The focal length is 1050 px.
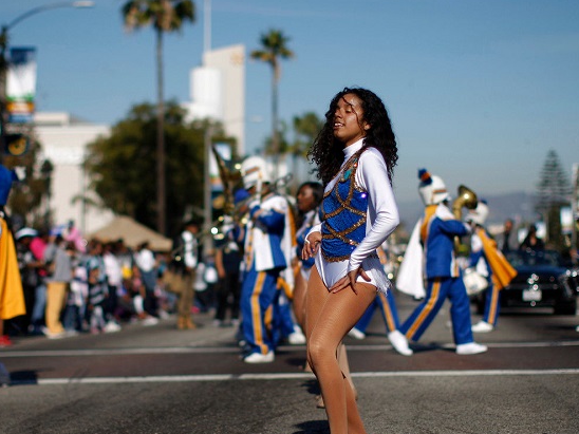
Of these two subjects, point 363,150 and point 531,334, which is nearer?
point 363,150

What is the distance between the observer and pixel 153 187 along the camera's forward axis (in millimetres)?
73628

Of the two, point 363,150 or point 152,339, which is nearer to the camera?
point 363,150

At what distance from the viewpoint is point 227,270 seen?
800 inches

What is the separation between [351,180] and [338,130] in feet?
1.06

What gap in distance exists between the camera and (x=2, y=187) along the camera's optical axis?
9356 millimetres

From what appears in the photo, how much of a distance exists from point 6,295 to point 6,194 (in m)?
0.91

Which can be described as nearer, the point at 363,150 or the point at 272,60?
the point at 363,150

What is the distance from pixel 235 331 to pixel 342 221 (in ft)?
42.1

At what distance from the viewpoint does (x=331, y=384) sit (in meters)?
5.36

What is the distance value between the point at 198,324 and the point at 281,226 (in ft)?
34.8

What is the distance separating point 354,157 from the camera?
569 centimetres

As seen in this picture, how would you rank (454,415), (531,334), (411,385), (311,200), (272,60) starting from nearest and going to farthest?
(454,415) → (411,385) → (311,200) → (531,334) → (272,60)

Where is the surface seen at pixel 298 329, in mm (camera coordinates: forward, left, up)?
(14921, -128, -1613)

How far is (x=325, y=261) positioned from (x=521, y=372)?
4445 millimetres

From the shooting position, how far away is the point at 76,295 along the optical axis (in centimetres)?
1919

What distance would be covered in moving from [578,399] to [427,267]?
402 cm

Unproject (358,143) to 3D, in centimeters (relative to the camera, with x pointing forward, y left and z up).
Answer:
(578, -38, 41)

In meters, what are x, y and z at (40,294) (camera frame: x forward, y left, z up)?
(18.47, 4.40, -1.36)

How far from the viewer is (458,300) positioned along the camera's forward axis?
11.5 metres

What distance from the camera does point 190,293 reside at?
2034cm

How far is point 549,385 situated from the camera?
28.0ft

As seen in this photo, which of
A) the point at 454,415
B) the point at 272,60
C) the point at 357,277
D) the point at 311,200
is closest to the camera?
the point at 357,277
